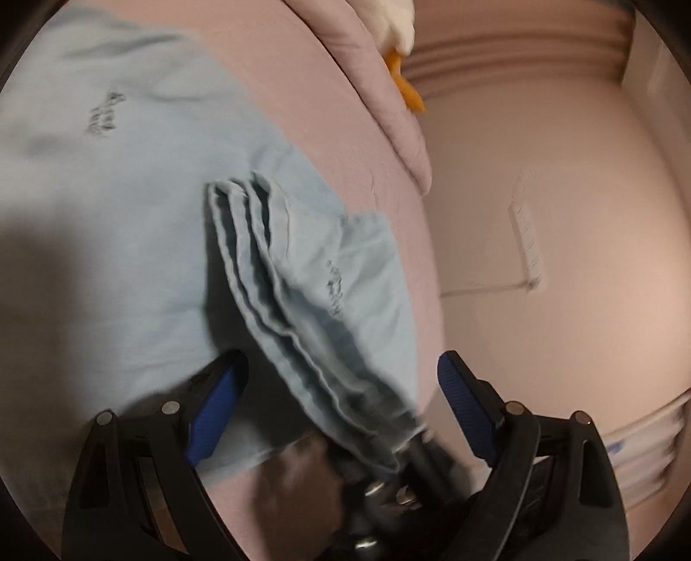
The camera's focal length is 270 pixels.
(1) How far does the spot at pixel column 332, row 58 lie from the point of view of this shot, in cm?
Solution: 34.8
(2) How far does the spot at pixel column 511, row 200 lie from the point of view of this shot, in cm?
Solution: 106.9
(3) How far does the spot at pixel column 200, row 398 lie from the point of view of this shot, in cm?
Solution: 6.8
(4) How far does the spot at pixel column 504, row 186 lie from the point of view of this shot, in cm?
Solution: 108.2
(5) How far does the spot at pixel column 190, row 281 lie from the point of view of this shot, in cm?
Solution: 10.1
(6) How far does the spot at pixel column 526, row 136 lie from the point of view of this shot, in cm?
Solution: 101.4
